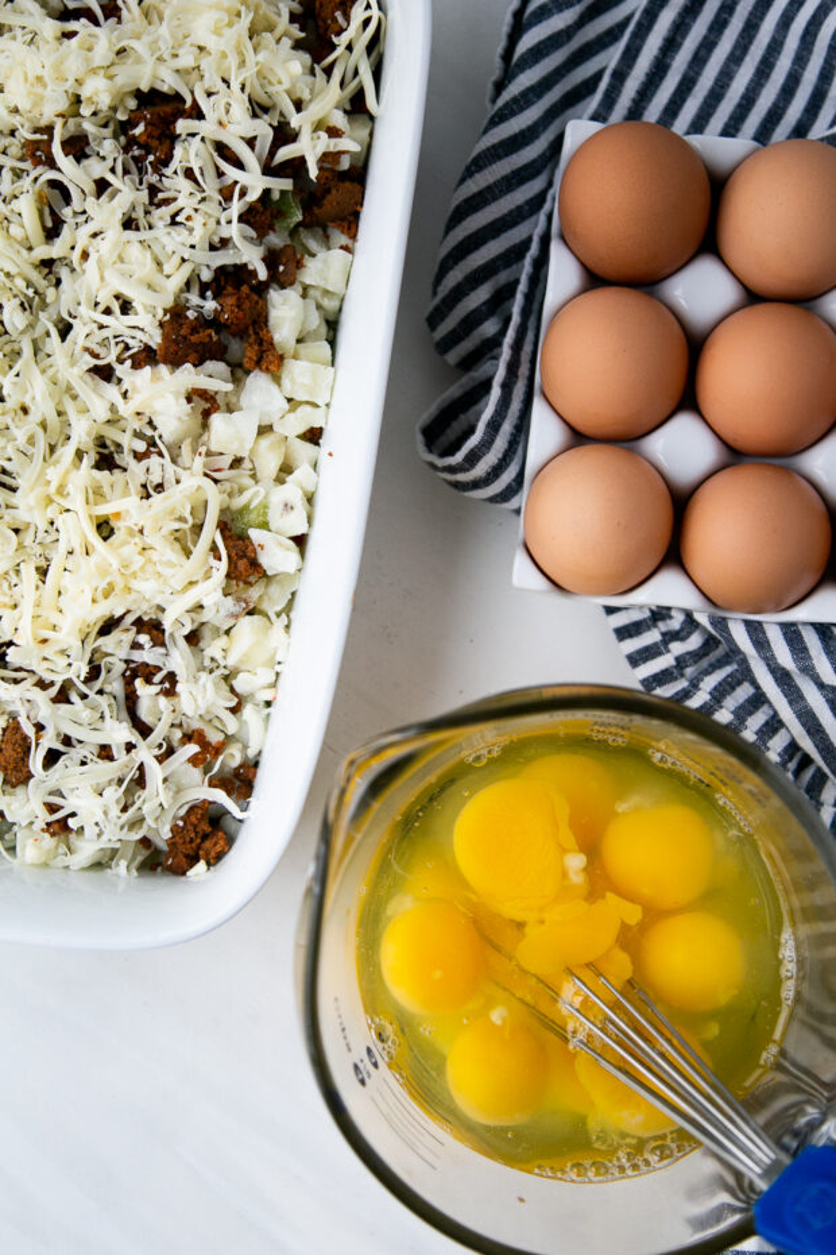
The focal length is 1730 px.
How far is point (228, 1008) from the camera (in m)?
0.59
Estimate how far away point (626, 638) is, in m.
0.57
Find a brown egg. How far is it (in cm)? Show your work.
Pixel: (634, 203)
Edges: (624, 282), (643, 122)
Size in the image = √((643 - 624)² + (282 - 122)²) = 161 px
Actual size ≈ 4.8 cm
Depth = focal length × actual size / size in the image = 1730 × 4.8 / 161 = 51.6 cm
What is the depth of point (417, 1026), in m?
0.49
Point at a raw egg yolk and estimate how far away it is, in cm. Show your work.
Pixel: (511, 846)
Edges: (509, 780), (515, 918)
Size in the image = √((515 - 509)² + (918 - 780)²) = 138 px
Actual size ≈ 3.9 cm
Depth = focal length × actual size / size in the image = 1730 × 3.9 / 138 = 48.9 cm
